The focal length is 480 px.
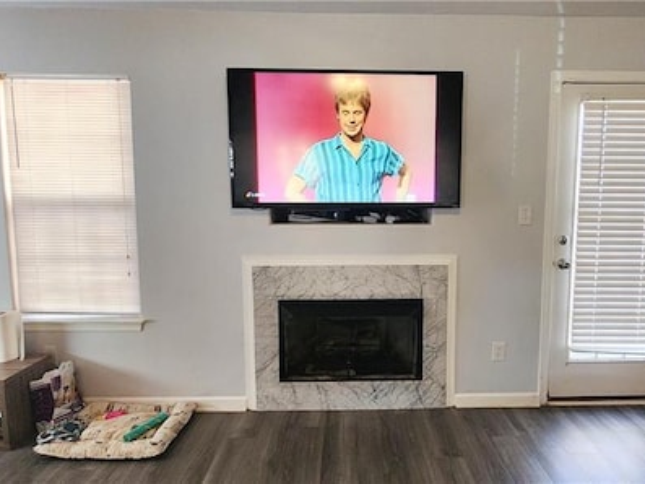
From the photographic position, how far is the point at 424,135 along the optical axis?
2695 millimetres

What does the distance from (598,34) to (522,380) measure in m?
2.11

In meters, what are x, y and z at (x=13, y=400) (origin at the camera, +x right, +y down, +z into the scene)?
(-1.62, 0.84, 2.64)

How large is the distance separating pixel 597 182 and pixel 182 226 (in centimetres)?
246

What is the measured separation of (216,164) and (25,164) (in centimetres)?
112

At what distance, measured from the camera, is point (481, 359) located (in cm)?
289

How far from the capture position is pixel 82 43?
2.77 metres

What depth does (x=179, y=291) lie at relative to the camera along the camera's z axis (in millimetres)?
2918

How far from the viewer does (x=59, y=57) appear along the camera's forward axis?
2783 mm

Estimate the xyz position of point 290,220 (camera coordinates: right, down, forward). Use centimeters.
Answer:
(-19, -13, 288)

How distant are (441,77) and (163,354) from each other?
2.33m

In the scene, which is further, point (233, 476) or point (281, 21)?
point (281, 21)

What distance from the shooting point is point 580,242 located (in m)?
2.75

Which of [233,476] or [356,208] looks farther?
[356,208]

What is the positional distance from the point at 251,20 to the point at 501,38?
142cm

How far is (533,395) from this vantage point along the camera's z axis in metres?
2.88

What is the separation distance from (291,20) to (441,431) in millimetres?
2461

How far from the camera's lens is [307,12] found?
8.78ft

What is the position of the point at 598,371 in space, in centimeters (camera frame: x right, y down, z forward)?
(173, 81, 284)

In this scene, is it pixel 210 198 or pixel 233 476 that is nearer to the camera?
pixel 233 476

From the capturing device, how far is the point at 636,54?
8.58 ft
